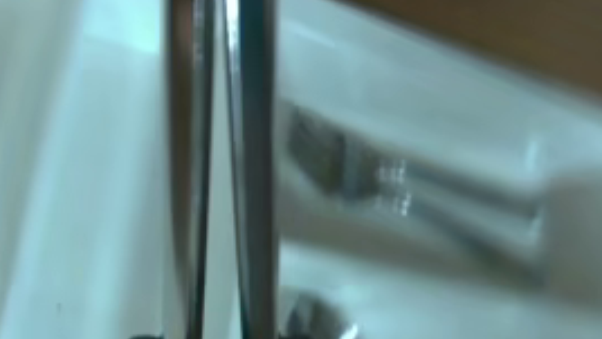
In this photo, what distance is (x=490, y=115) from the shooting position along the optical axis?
1.360 ft

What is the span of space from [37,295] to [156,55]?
12.0 cm

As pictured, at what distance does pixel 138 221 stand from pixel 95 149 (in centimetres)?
3.6

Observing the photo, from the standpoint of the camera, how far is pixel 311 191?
35.6cm

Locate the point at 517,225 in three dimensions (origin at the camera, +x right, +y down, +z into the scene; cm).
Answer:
(12.1, 3.1, 42.8)

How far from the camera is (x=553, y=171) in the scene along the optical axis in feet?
1.492

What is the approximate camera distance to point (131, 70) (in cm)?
32.4

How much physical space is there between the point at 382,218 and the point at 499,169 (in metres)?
0.094

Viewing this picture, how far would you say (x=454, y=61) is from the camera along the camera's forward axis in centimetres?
36.8

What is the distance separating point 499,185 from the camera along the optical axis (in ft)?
1.408

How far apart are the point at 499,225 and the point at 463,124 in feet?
0.195

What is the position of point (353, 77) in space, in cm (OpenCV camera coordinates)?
(2.6, -4.8, 37.7)

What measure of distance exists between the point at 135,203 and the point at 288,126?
3.46 inches

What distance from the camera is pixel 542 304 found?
0.421 m

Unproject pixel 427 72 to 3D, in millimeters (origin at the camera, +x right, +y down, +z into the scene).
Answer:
(62, -49, 370)

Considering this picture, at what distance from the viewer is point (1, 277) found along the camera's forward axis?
23.3 centimetres

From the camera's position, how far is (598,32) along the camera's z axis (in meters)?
0.525
